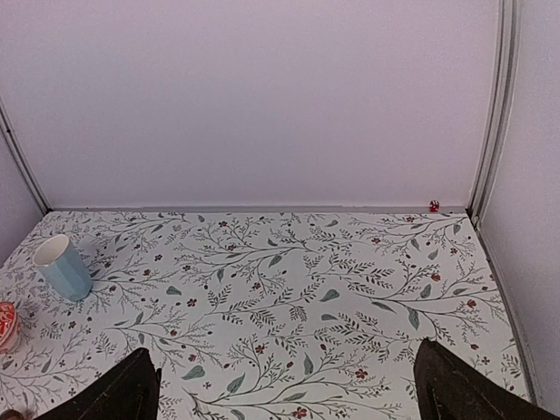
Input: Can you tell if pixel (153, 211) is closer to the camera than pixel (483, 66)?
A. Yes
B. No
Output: B.
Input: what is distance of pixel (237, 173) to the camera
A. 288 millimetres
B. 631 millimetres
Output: B.
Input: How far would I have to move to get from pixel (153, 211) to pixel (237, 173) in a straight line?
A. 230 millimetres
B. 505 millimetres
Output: A.
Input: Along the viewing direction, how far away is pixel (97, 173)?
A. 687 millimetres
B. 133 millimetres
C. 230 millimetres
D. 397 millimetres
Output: A.
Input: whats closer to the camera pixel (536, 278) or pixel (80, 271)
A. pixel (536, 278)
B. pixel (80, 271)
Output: A.
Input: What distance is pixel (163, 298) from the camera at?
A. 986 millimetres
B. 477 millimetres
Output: B.
